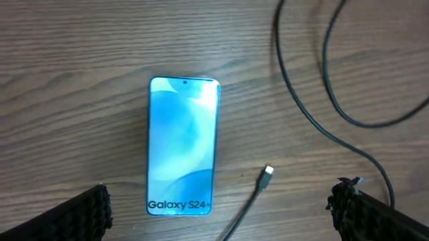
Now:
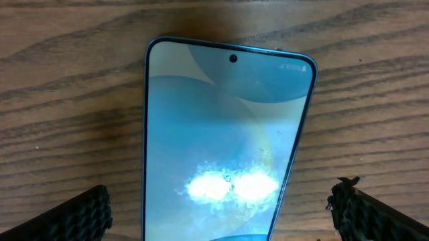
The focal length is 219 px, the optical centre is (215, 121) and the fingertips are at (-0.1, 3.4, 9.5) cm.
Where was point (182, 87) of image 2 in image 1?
[165, 94]
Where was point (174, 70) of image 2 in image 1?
[161, 88]
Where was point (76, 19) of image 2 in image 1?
[118, 71]
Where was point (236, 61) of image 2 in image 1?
[186, 83]
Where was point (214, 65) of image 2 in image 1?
[177, 85]
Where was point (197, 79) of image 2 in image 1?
[171, 91]
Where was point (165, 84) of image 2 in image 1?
[158, 94]
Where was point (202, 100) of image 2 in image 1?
[173, 100]
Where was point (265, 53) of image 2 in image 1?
[198, 79]
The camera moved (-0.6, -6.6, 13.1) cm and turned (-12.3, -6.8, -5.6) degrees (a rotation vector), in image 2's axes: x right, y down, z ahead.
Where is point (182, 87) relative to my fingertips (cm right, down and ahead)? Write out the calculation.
Same point in image 1: (165, 94)
Lens distortion: small
With the camera's turn undone = (165, 94) rotated by (12.3, 6.8, 5.6) degrees = (195, 42)
Parallax in y = 42 - 87 = -45 px
Pixels from centre = 42 - 121 = -79 px
Depth = (focal length * move down - pixels from centre * move ahead) / parallax = (219 * (-6.6) - (-79) * 13.1) / (-45) = (-1445.4 - (-1034.9)) / (-45) = -410.5 / (-45) = 9.1 cm
Right of the camera = (x - centre x) * depth / focal length = (182 - 215) * 9.1 / 219 = -1.4 cm
Down from the camera = (y - centre y) * depth / focal length = (87 - 121) * 9.1 / 219 = -1.4 cm
Offset = (right, down, depth) - fingertips = (-1.4, -1.4, 9.1) - (-0.1, 3.4, 9.5) = (-1.3, -4.8, -0.4) cm
Is that point where the fingertips would close? no
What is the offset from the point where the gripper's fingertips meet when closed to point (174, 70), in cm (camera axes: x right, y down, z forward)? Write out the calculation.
Same point in image 1: (161, 88)
Lens distortion: small
With the camera's turn undone = (161, 88) rotated by (12.3, 6.8, 5.6) degrees = (192, 35)
Parallax in y = 35 - 70 = -35 px
Pixels from centre = 35 - 121 = -86 px
Depth = (focal length * move down - pixels from centre * move ahead) / parallax = (219 * (-6.6) - (-86) * 13.1) / (-35) = (-1445.4 - (-1126.6)) / (-35) = -318.8 / (-35) = 9.1 cm
Right of the camera = (x - centre x) * depth / focal length = (174 - 215) * 9.1 / 219 = -1.7 cm
Down from the camera = (y - centre y) * depth / focal length = (70 - 121) * 9.1 / 219 = -2.1 cm
Offset = (right, down, depth) - fingertips = (-1.7, -2.1, 9.1) - (-0.1, 3.4, 9.5) = (-1.6, -5.5, -0.4) cm
Is that point where the fingertips would close? no
